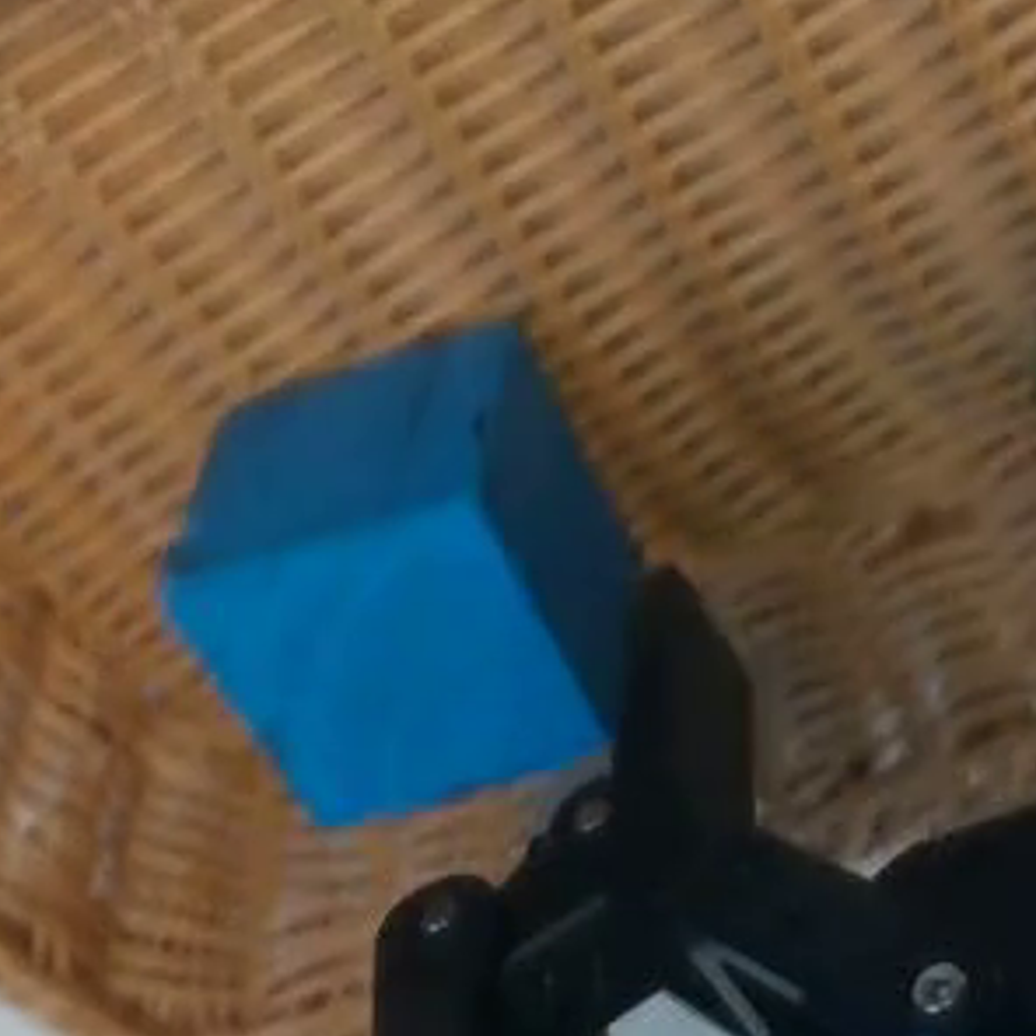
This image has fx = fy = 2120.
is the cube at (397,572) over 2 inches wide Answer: yes
